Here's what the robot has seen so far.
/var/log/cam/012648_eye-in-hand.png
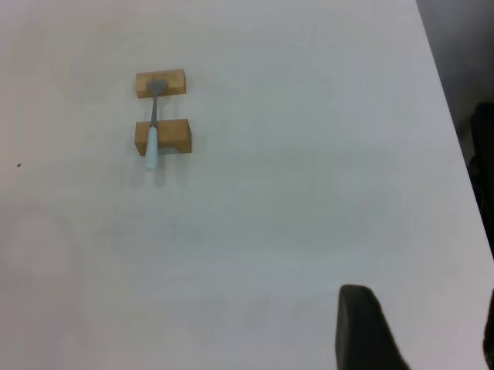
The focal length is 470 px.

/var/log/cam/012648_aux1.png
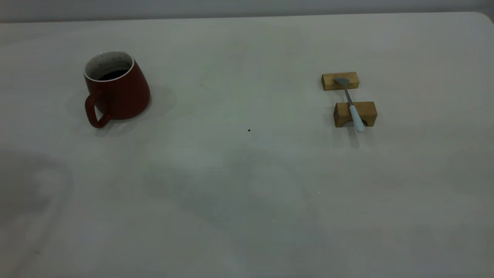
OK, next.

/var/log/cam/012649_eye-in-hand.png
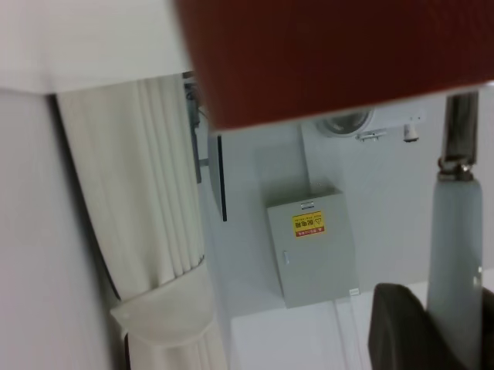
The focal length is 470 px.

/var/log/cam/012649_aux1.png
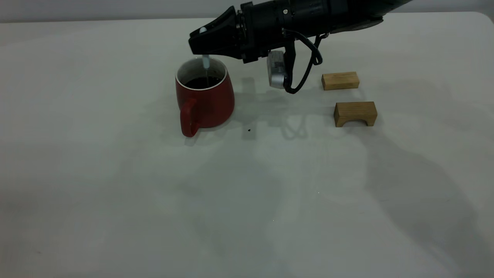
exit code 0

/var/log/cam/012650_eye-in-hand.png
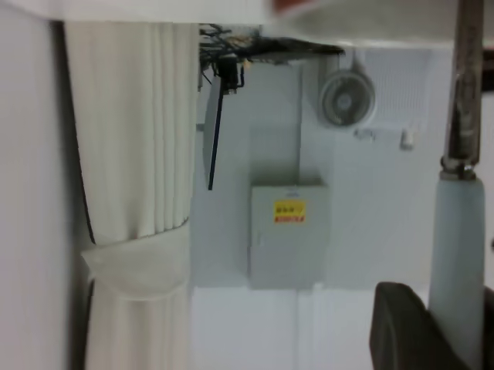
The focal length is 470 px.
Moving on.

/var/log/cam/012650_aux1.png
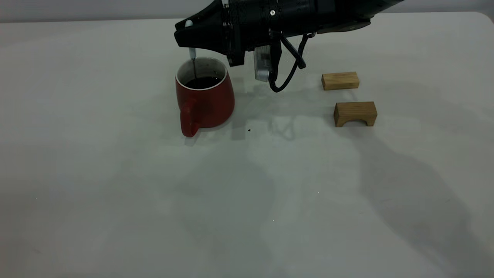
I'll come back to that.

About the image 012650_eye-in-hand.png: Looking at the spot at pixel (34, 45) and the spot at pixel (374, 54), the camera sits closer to the spot at pixel (34, 45).
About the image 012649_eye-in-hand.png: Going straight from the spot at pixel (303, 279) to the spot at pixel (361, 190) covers 671 mm.
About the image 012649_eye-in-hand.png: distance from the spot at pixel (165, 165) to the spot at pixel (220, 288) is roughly 2385 mm
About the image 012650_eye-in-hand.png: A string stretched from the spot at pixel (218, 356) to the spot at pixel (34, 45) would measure 2862 mm.
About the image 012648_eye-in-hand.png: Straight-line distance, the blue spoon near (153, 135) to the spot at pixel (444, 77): 709 mm.
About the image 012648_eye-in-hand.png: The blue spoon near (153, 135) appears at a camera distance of 518 mm.
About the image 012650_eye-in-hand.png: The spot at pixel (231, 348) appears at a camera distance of 3134 mm.
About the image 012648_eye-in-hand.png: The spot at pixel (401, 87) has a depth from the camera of 602 mm.
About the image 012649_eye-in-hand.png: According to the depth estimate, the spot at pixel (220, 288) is 3006 mm from the camera.
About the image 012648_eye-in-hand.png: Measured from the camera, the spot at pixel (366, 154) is 556 mm away.
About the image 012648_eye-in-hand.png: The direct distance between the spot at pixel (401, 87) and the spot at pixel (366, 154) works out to 115 mm.
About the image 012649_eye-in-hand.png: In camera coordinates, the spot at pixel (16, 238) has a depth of 546 mm.
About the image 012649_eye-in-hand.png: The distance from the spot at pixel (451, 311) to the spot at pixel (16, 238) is 534 mm.
